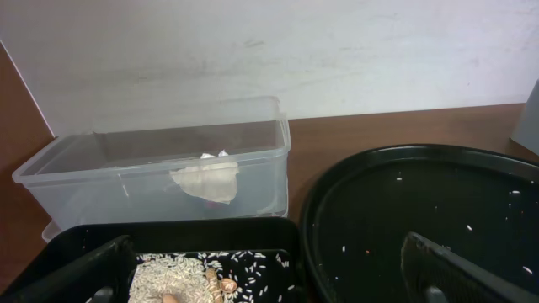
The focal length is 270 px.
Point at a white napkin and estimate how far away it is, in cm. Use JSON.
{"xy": [208, 181], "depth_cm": 30.4}
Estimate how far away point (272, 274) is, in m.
0.28
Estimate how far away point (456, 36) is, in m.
0.54
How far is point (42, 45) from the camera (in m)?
0.55
